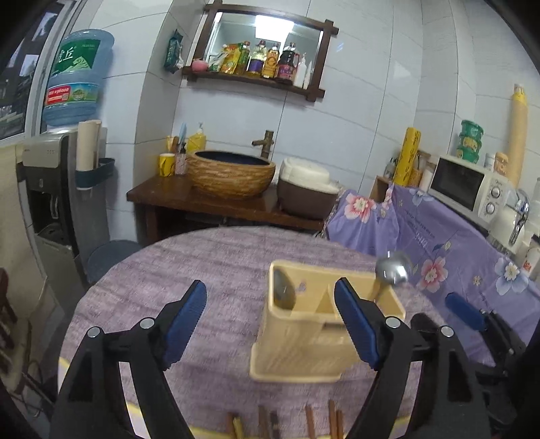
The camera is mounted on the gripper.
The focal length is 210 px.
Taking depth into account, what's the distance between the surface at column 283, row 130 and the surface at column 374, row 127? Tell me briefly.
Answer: Just about 57.7 cm.
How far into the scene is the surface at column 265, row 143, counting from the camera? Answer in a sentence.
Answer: It's roughly 97.1 cm from the lens.
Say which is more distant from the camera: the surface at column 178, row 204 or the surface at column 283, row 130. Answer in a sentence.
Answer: The surface at column 283, row 130 is further away.
